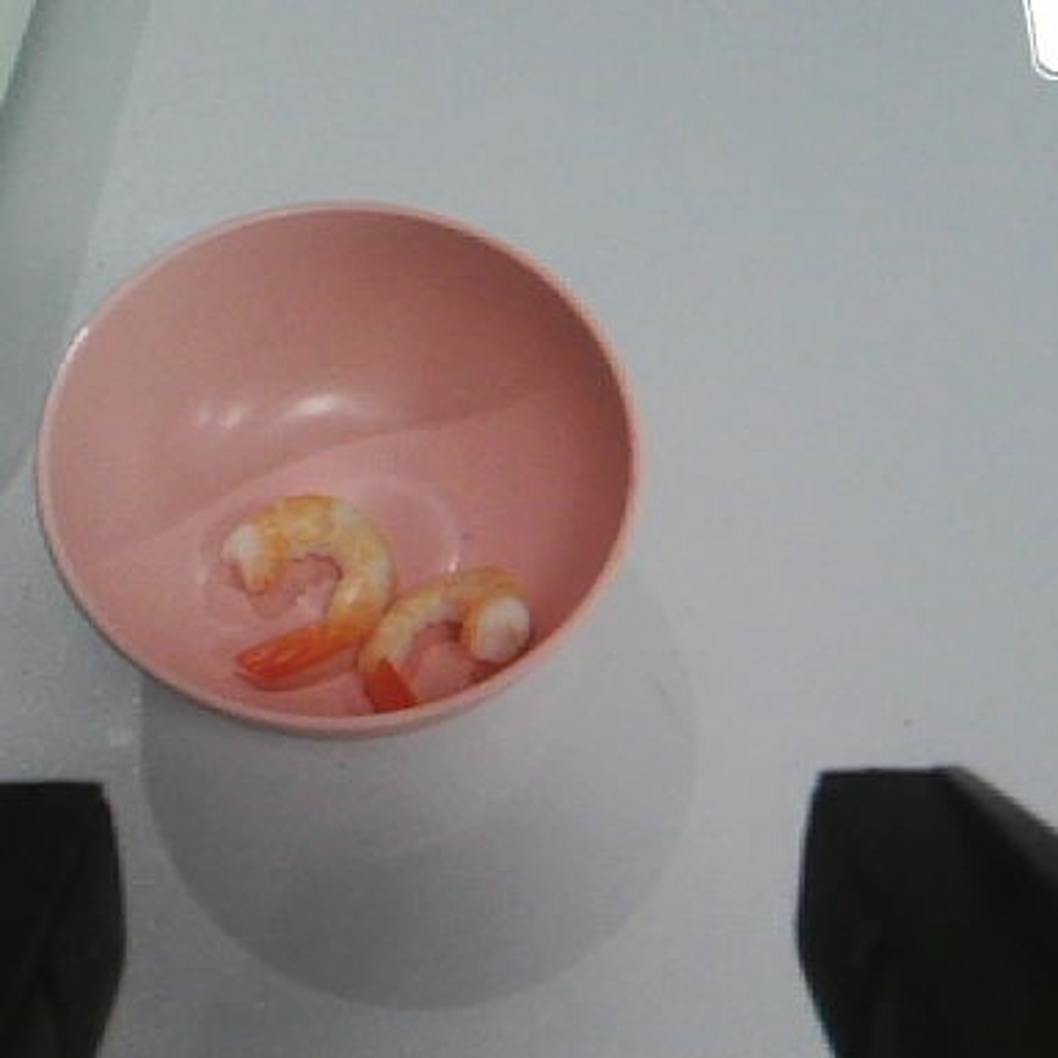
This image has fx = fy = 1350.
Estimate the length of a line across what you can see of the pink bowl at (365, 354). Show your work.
Real size ≈ 13.3 cm
Opposite edges: (39, 469), (637, 469)
Size in the image = 637 - 39 = 598 px
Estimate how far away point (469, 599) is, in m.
0.32
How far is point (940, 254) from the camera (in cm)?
40.4
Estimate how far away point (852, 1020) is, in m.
0.10
